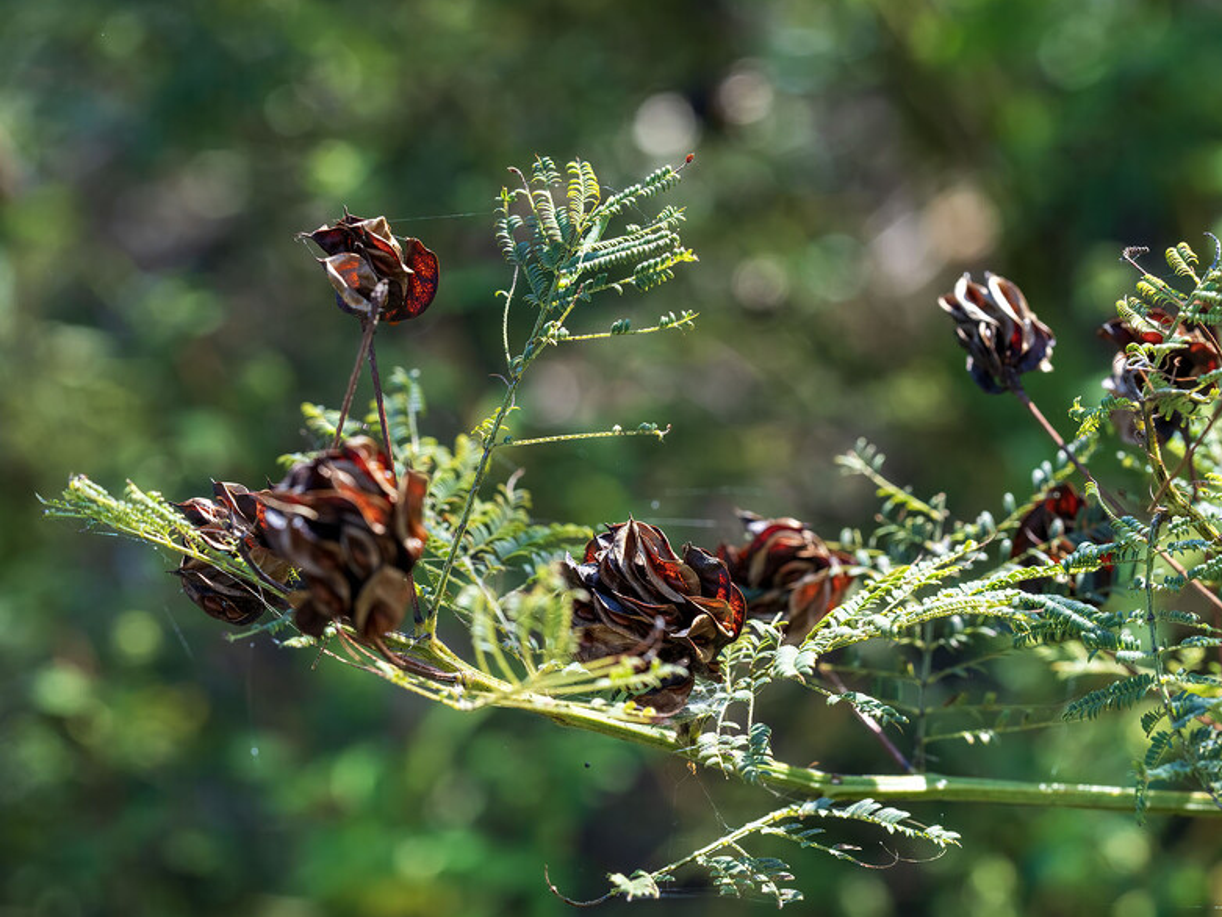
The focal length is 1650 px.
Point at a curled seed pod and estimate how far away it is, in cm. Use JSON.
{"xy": [348, 537], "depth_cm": 19.7}
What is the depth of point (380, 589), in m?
0.20
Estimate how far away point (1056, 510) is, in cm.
25.9
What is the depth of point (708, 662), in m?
0.23
